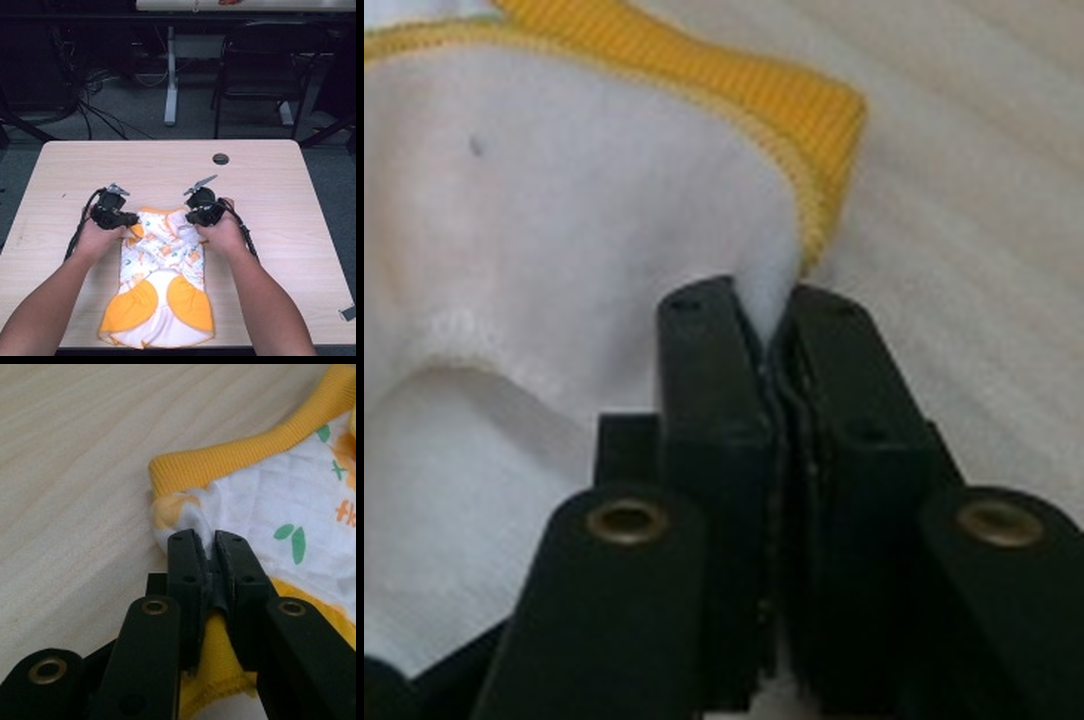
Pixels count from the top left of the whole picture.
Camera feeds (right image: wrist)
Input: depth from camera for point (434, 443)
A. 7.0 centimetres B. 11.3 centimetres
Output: B.
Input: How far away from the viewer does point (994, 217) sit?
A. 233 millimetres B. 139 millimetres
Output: B.
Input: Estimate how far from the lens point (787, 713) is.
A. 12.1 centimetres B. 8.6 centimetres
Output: A.
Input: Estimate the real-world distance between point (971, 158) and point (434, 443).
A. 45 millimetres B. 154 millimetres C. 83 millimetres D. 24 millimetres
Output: C.
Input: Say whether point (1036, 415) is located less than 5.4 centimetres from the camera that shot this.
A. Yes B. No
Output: B.
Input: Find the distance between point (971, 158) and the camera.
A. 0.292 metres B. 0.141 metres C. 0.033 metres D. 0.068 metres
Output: B.
